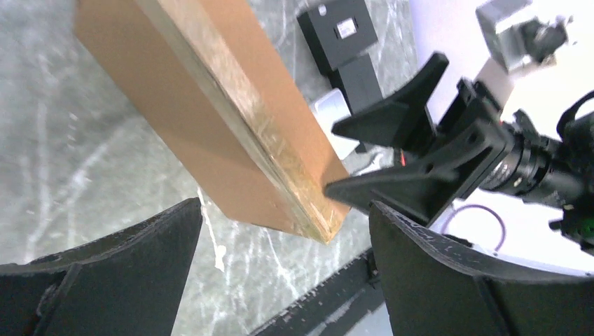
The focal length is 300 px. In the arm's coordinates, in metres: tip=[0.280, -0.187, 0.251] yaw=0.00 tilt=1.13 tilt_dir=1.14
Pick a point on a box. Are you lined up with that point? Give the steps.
Box: pixel (184, 52)
Spot straight below the gripper: (144, 197)
Gap right in the image ≈ -0.028 m (as if seen from straight overhead; perspective puts the point's pixel right of the landing spot)
Gap up in the image ≈ 0.093 m
Image right, in the arm's axes = (cos(yaw), sin(yaw)) = (cos(0.00), sin(0.00)) = (1.000, 0.000)
Image up, in the arm's axes = (-sin(yaw), cos(yaw)) = (0.000, 1.000)
Move = gap right × image right + gap up × image up = -0.028 × (1.000, 0.000) + 0.093 × (0.000, 1.000) = (-0.028, 0.093) m
Goal = tip + move = (0.280, -0.187) + (-0.028, 0.093) = (0.252, -0.094) m
Length of the move = √((-0.028)² + 0.093²) = 0.097 m
Lined up (within 0.02 m)? 0.097 ≥ 0.02, so no
